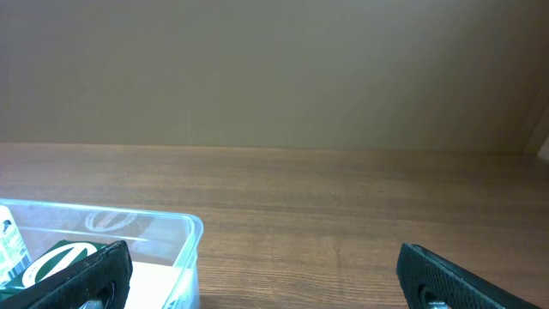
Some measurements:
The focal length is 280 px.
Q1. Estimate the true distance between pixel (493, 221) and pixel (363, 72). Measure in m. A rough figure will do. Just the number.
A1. 0.34

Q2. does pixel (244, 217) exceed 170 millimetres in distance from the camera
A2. Yes

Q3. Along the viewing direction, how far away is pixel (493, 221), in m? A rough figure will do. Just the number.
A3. 0.41

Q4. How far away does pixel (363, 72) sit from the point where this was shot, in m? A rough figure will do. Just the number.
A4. 0.56

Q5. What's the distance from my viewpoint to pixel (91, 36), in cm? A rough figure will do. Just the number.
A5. 55

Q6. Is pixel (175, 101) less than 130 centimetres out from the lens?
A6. Yes

